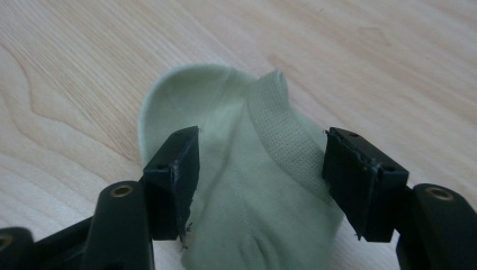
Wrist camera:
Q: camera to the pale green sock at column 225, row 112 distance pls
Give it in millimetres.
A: 105 millimetres
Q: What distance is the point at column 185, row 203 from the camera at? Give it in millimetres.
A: 78 millimetres
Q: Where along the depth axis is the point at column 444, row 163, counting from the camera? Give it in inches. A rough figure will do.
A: 5 inches
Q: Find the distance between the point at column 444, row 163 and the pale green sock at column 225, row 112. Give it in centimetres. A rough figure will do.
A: 12 centimetres
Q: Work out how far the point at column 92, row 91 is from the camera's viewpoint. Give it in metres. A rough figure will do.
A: 0.13 metres
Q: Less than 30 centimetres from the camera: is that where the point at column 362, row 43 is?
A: yes
